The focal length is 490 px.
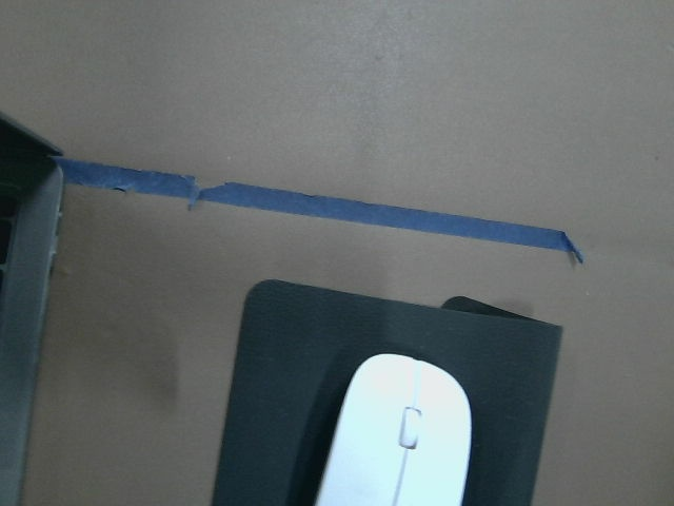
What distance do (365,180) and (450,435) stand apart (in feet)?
0.380

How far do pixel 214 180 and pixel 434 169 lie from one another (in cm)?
10.3

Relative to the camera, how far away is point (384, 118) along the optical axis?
0.232 m

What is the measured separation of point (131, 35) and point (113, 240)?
0.292ft

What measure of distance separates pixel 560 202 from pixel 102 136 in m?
0.217

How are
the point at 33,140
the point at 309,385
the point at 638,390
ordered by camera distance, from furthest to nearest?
the point at 638,390 > the point at 309,385 > the point at 33,140

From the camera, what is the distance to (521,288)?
0.239 m

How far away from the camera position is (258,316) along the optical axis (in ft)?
0.687

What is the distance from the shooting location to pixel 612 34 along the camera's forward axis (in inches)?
10.44

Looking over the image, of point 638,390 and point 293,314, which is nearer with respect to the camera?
point 293,314

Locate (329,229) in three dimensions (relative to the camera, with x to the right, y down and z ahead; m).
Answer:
(-0.004, -0.012, 0.221)

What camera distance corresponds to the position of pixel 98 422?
0.636 feet

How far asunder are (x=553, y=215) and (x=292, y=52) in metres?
0.150

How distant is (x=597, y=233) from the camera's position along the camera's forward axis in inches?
9.90

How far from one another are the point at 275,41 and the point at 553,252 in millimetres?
168

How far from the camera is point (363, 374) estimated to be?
0.200 metres

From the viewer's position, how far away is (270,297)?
0.211m

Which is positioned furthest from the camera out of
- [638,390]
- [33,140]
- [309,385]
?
[638,390]

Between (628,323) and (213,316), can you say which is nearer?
(213,316)

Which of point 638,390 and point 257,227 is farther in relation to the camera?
point 638,390

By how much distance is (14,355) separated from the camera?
0.185m

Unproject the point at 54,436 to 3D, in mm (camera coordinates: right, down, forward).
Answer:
(-110, 71, 190)

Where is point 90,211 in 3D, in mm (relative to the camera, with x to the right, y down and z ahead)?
(-101, -18, 200)
